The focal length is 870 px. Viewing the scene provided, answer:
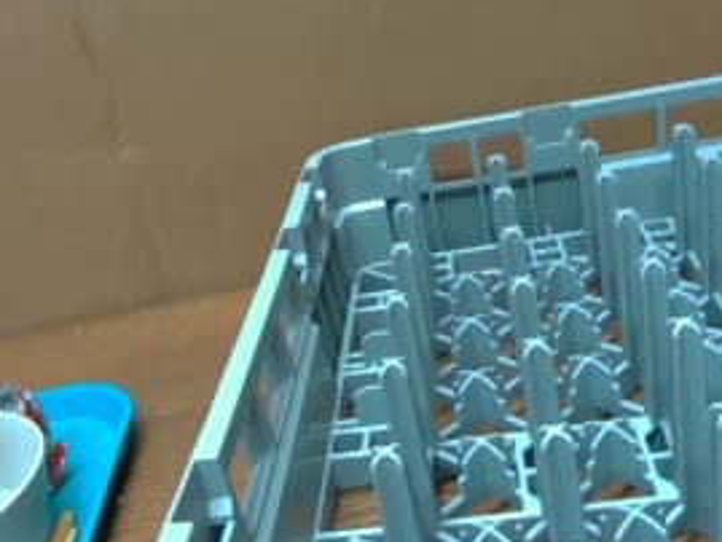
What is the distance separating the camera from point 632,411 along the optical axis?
1.276 feet

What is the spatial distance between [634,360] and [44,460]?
0.919ft

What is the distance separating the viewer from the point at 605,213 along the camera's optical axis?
0.507 metres

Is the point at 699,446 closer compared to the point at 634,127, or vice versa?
the point at 699,446

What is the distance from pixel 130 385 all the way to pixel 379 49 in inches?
10.61

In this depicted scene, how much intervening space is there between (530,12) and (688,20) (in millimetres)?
107

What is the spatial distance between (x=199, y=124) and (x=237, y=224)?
0.249ft

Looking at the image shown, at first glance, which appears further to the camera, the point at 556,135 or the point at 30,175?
the point at 30,175

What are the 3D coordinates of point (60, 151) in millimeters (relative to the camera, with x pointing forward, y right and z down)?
(601, -205, -82)

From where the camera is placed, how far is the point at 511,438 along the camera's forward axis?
1.280 feet

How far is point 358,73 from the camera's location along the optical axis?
584 millimetres

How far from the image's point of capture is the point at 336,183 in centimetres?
54.1

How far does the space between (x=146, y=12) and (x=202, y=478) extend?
0.410m

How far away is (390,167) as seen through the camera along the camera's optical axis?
55.1 cm

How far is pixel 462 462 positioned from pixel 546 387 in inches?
1.89

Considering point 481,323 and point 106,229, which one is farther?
point 106,229

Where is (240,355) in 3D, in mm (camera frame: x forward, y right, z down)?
(313, -43, 30)

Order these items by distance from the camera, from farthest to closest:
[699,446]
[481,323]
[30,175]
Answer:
[30,175], [481,323], [699,446]

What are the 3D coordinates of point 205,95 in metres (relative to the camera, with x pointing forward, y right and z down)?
(0.588, -0.104, -0.118)

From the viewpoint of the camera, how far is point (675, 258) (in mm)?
518

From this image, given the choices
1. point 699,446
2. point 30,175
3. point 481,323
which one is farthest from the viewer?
point 30,175

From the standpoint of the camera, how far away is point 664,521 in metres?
0.326

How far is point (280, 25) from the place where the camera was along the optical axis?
56.9cm
